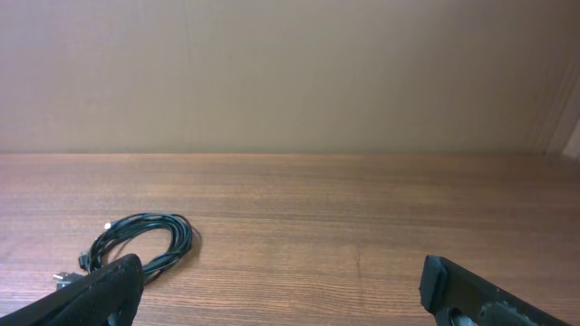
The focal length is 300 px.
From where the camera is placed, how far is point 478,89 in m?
0.57

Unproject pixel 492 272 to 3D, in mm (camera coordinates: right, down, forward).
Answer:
(232, 124, 328)

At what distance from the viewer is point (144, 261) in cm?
35.6

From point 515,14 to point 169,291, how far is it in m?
0.70

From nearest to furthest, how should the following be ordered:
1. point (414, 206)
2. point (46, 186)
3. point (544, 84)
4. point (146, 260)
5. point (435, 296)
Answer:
1. point (435, 296)
2. point (146, 260)
3. point (414, 206)
4. point (46, 186)
5. point (544, 84)

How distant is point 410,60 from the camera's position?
1.831 feet

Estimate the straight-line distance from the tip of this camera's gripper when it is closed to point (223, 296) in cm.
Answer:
24.6

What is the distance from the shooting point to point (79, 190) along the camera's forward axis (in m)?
0.51

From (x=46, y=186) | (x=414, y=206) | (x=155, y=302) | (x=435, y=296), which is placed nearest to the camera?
(x=435, y=296)

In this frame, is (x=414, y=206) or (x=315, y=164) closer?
(x=414, y=206)

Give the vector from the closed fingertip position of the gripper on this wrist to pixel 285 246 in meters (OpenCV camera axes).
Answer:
(-0.003, 0.073, 0.279)

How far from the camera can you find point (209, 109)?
0.62 m

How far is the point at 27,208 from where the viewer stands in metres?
0.47

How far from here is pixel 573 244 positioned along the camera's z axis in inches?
14.41

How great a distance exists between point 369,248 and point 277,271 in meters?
0.12

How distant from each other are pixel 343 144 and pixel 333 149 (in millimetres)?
23

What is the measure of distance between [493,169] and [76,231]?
0.70 m

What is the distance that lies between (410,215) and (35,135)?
0.80 m

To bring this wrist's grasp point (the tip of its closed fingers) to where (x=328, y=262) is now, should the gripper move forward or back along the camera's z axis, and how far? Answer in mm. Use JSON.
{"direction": "forward", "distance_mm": 253}

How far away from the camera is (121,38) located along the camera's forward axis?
22.37 inches

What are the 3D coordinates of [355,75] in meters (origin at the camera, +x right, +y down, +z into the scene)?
(0.134, -0.170, 0.575)

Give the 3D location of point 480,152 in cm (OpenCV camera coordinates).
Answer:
(41.4, -2.1, 62.4)

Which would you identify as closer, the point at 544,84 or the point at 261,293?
the point at 261,293

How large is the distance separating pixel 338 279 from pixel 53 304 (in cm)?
30.1

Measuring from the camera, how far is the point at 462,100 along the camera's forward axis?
0.58 metres

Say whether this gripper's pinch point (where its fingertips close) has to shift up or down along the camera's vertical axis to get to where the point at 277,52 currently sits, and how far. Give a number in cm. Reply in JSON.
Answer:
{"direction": "up", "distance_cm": 24.7}
